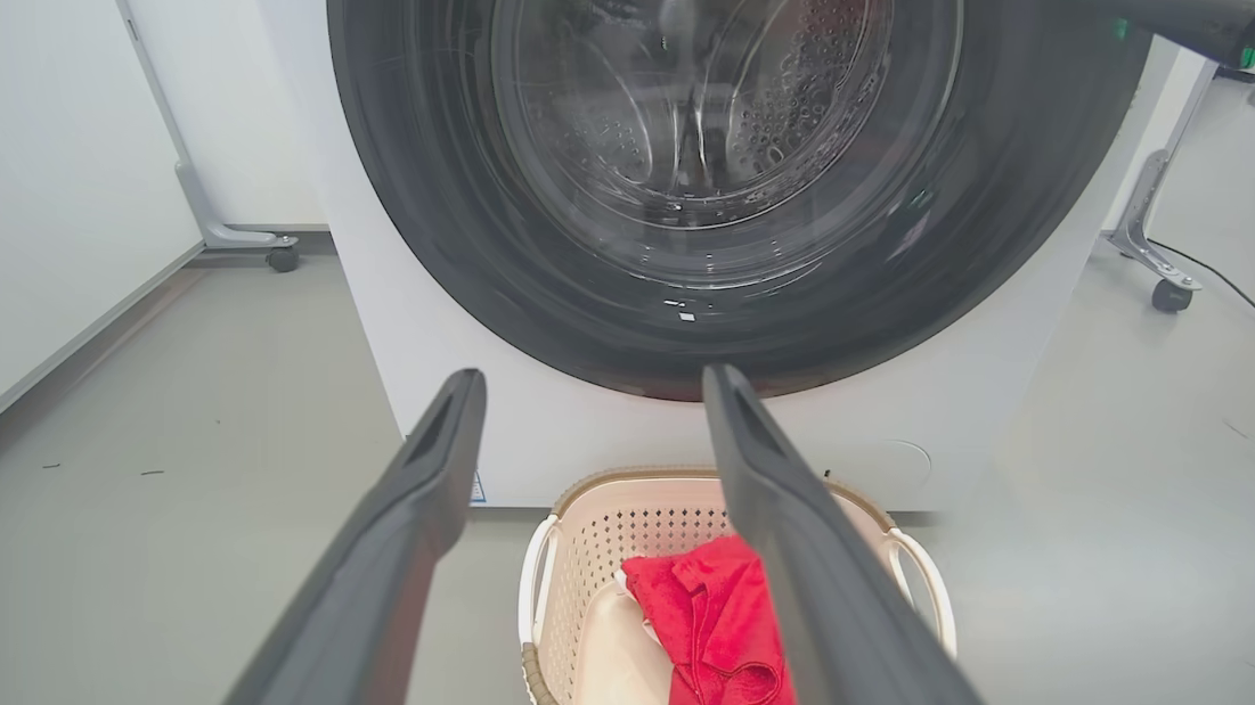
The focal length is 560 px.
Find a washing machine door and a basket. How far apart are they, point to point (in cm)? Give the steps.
Washing machine door: pixel (1019, 170), depth ≈ 30.2 cm
Basket: pixel (596, 537), depth ≈ 45.4 cm
Gap across the image ≈ 34.8 cm
Depth gap = 45.4 - 30.2 = 15.2 cm
Distance = √(gap across the image² + depth gap²) = √(34.8² + 15.2²) = 38.0 cm
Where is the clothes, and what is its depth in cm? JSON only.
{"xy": [706, 592], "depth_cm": 40.2}
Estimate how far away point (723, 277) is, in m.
0.375
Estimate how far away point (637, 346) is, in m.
0.388
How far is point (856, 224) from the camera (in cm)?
35.4
